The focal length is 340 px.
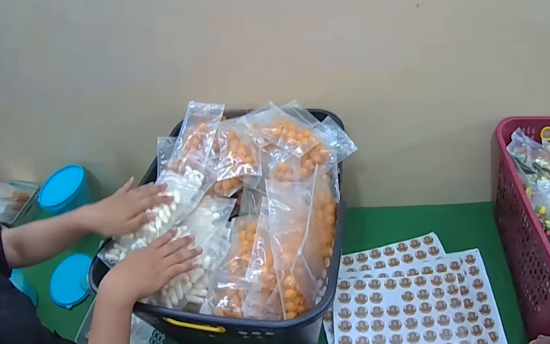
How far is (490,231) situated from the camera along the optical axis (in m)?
0.844

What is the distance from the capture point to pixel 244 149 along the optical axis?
71.6 centimetres

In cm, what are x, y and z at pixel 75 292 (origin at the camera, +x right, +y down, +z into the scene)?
(-61.6, 35.7, 84.8)

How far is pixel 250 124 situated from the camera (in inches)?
28.00

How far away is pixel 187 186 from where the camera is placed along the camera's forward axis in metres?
0.681

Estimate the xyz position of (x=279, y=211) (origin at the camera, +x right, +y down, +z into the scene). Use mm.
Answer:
(6, 66, 566)

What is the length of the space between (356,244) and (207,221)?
1.576ft

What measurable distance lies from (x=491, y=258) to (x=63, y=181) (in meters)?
1.366

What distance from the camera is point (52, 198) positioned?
97.8 cm

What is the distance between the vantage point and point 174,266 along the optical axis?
18.89 inches

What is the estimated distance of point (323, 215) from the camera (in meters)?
0.586

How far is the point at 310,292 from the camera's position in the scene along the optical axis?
19.03 inches

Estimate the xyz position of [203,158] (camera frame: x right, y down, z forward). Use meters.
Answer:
(-0.159, -0.028, 0.734)

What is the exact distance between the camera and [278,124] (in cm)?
71.9
